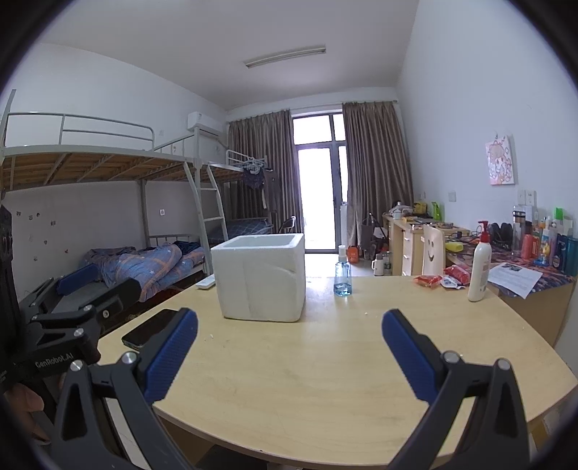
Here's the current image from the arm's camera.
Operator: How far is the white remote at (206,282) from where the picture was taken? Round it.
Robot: 66 cm
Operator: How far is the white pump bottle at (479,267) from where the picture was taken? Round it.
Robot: 37 cm
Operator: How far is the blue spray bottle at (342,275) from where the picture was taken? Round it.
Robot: 54 cm
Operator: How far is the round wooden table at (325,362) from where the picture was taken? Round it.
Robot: 30 cm
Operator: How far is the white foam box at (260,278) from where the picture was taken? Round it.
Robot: 42 cm
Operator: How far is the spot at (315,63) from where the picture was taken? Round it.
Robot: 261 cm
